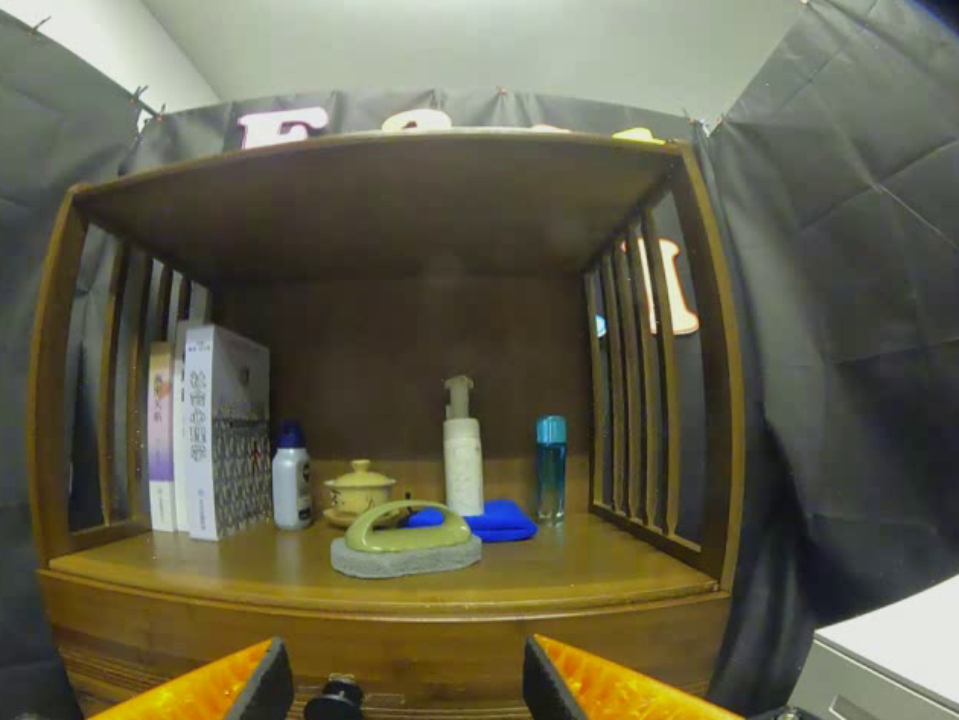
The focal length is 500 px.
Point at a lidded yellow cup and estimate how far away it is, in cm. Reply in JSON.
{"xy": [360, 490], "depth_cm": 53.2}
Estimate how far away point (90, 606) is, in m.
0.31
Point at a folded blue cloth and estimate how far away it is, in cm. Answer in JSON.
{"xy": [497, 519], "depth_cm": 49.3}
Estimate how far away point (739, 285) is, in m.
1.01
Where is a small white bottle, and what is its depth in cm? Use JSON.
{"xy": [289, 478], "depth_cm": 53.2}
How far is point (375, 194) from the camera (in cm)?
40.1
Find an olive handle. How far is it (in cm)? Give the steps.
Pixel: (405, 535)
Endpoints: (347, 528), (467, 522)
Apparent size = √((467 − 347)² + (528 − 522)²) = 120 px
Physical size ≈ 10.3 cm
Distance = focal length × physical size ÷ apparent size = 500 × 10.3 ÷ 120 = 42.9 cm
